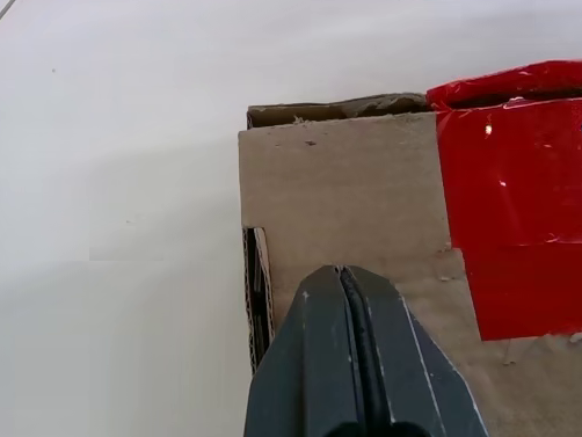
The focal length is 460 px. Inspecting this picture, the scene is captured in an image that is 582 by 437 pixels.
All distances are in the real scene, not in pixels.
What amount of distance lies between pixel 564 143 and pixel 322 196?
6.1cm

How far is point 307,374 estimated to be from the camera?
0.060 meters

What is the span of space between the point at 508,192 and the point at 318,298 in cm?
6.1

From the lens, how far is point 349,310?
73 mm

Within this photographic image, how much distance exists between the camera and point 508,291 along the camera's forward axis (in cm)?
10.0

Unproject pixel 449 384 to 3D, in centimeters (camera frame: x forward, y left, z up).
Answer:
(6.0, -2.2, -2.3)

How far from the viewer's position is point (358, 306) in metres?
0.074

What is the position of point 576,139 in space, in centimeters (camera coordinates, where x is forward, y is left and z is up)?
(11.1, -7.1, 2.0)

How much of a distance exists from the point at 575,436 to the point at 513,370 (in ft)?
0.056

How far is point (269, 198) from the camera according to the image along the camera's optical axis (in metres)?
0.112

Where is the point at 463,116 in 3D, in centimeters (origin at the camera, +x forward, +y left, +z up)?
(11.2, -4.2, 2.5)

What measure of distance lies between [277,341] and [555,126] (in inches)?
3.56

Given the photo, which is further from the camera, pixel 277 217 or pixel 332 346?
pixel 277 217

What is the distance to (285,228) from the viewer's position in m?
0.109

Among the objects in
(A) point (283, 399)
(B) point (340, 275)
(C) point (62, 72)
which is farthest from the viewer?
(C) point (62, 72)

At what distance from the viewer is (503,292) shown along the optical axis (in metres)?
0.100

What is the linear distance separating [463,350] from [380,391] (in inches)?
1.80

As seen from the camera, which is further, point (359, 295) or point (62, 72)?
point (62, 72)

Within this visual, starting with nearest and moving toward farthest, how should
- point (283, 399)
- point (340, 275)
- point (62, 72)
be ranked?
point (283, 399)
point (340, 275)
point (62, 72)

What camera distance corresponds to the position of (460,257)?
4.11 inches

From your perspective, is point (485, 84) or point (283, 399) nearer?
point (283, 399)

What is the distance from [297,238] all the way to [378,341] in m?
0.046

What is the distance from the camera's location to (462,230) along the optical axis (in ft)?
0.350
